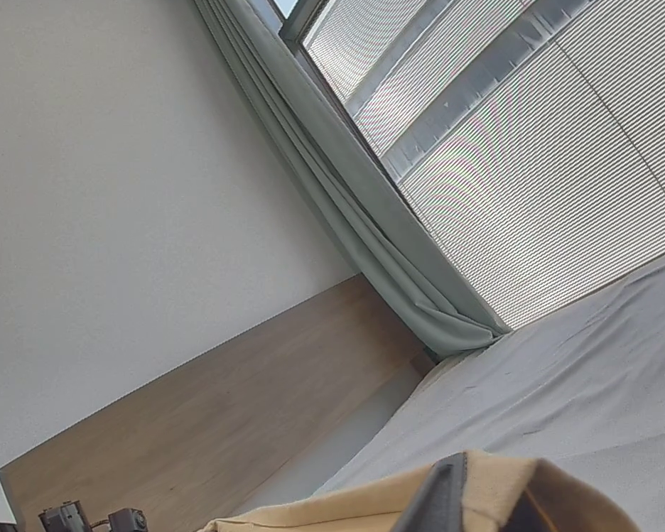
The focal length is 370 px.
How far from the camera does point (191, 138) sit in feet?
4.88

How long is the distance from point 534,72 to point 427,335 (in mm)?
957

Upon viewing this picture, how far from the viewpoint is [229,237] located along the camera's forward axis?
53.49 inches

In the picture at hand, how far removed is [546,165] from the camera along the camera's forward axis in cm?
97.1

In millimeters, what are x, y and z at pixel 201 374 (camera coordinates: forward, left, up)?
(1057, 381, -298)

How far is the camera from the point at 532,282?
1097mm

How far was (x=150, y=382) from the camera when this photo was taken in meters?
0.99

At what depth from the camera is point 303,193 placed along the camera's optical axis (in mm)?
1597

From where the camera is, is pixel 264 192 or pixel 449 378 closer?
pixel 449 378

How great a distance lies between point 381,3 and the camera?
127.7 cm

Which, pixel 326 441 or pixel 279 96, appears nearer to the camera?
pixel 326 441

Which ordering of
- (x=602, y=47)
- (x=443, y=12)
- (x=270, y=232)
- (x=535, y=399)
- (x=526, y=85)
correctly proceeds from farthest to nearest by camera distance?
(x=270, y=232) → (x=443, y=12) → (x=526, y=85) → (x=602, y=47) → (x=535, y=399)

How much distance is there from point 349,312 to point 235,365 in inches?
17.80

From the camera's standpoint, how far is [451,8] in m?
1.07

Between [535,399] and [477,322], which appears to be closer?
[535,399]

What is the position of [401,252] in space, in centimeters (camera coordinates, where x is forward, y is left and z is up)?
(130.0, -24.1, 4.8)

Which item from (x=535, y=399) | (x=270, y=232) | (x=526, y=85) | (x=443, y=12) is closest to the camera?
(x=535, y=399)

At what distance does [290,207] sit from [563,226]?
41.25 inches

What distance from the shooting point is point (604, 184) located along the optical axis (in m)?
0.85

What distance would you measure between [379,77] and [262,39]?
1.850 ft

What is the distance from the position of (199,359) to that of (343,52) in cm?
129.4

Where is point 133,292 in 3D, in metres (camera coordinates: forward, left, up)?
(1.120, 0.607, -0.076)

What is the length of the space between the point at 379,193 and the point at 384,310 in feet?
1.49
